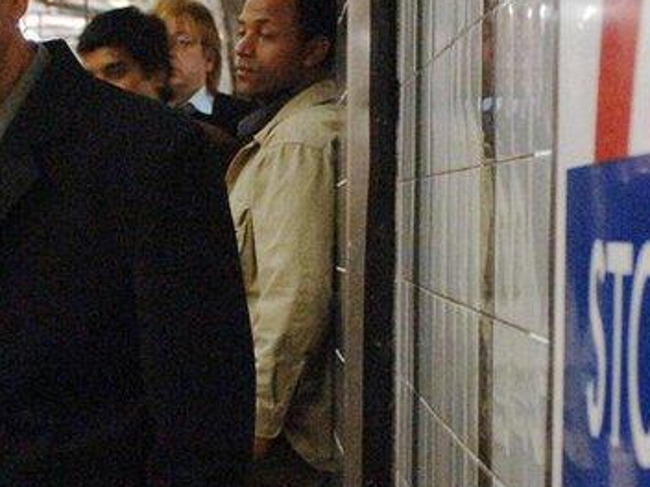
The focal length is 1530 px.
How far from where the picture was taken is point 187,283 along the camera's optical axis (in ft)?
6.67

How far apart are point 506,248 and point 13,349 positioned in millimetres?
756

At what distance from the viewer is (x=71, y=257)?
6.70ft

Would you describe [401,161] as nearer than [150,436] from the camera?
No

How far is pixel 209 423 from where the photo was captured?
2.02 metres

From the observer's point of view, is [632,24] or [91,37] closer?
[632,24]

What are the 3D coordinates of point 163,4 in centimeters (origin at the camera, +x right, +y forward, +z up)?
(-52, 495, 77)

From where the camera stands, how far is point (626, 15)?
101 centimetres

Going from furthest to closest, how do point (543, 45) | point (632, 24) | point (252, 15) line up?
point (252, 15) > point (543, 45) > point (632, 24)

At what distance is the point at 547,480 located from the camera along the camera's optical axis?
48.8 inches

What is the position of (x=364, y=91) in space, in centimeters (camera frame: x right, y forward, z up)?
(7, 271, 27)

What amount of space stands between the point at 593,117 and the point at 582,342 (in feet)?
0.54

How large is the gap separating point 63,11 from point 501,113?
1973 centimetres

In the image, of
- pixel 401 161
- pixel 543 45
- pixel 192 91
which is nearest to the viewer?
pixel 543 45

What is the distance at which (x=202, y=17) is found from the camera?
16.2 feet

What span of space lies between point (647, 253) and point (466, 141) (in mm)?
978

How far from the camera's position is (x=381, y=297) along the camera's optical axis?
2.72 metres

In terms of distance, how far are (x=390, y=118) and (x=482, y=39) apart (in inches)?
37.0

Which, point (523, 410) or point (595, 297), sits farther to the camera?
point (523, 410)

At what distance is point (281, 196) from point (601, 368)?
7.01 feet

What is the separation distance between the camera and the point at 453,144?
6.66 feet

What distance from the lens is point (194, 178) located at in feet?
6.89

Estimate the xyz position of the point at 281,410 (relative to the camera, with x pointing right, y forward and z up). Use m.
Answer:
(-0.09, 3.11, -0.34)
